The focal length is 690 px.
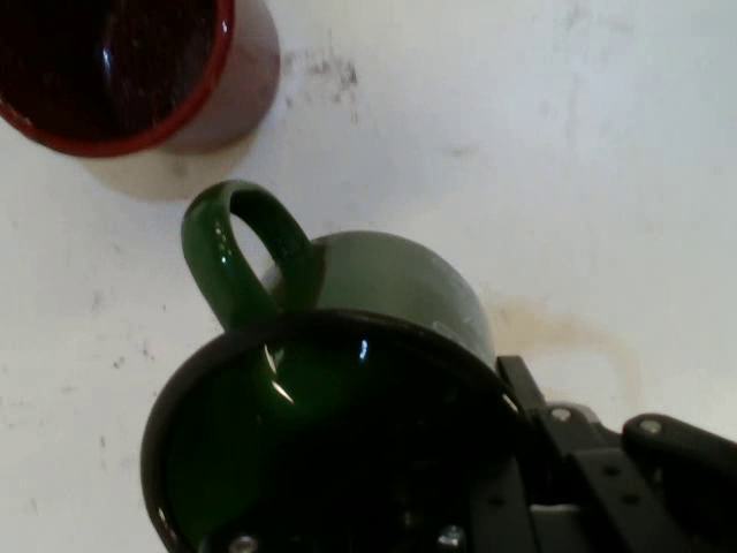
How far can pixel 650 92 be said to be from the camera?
299 millimetres

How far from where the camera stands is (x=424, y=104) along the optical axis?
31.0 cm

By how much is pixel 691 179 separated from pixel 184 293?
0.767 feet

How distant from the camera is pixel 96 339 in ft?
1.121

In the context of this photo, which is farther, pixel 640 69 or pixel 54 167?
pixel 54 167

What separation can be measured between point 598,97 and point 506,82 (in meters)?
0.040

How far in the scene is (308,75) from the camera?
31.5 centimetres

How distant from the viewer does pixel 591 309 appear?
1.023 ft

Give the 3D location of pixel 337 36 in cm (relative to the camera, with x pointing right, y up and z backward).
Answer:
(-1.4, 10.7, -31.1)

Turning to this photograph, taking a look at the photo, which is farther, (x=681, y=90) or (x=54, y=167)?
(x=54, y=167)

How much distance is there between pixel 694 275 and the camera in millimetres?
305

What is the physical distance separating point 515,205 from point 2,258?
0.246 m

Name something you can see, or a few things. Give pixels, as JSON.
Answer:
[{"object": "green mug", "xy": [346, 403]}]

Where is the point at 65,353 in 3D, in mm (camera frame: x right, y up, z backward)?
(-149, -38, -344)

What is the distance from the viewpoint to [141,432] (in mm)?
346

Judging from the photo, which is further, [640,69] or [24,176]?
[24,176]

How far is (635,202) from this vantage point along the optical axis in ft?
0.998

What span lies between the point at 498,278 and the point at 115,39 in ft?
0.668
